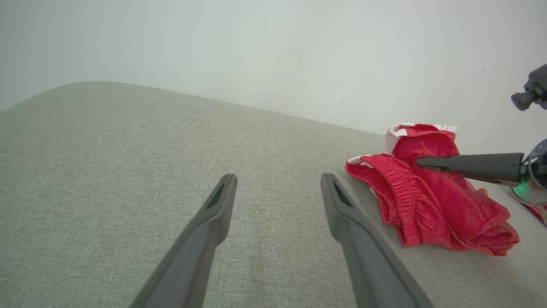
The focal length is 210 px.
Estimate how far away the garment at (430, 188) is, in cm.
19.3
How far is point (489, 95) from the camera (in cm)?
62.3
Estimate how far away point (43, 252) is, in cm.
13.0
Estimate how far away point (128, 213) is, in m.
0.166
